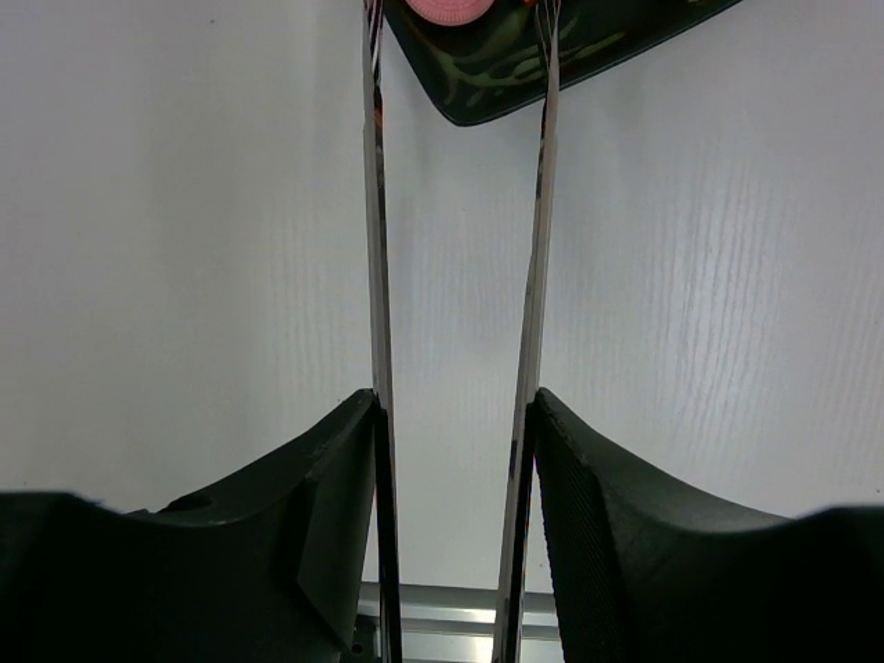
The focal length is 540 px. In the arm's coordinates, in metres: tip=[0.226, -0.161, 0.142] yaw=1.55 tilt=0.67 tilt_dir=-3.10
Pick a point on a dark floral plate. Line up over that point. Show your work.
Dark floral plate: pixel (479, 72)
Where the gripper would land: (469, 318)
Offset right in the picture ≈ 0.006 m
Offset up in the picture ≈ 0.110 m
Picture right, in the arm's axes = (cos(yaw), sin(yaw)) = (cos(1.55), sin(1.55)) = (0.021, 1.000)
Picture up, in the arm's axes = (-sin(yaw), cos(yaw)) = (-1.000, 0.021)
Move = offset right · picture right + offset up · picture up = 0.006 · (0.021, 1.000) + 0.110 · (-1.000, 0.021) = (-0.110, 0.008) m
Target = tip + move = (0.226, -0.161) + (-0.110, 0.008) = (0.116, -0.153) m
Distance to move = √((-0.110)² + 0.008²) = 0.110 m
Lined up before moving (within 0.02 m)? 0.110 ≥ 0.02, so no
